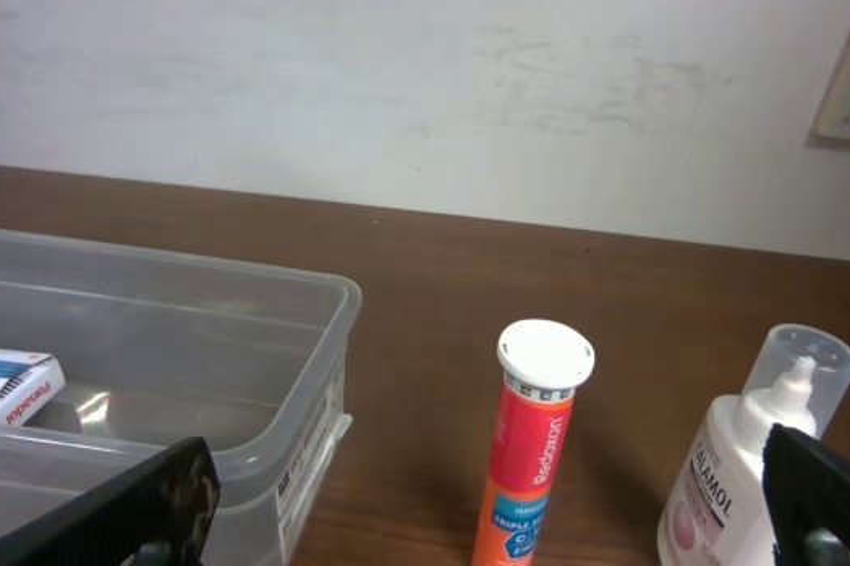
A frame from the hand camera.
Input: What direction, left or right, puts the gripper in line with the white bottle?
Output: right
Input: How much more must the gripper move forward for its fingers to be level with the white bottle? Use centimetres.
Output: 8.2
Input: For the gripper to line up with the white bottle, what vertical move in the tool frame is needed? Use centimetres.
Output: 11.9 down
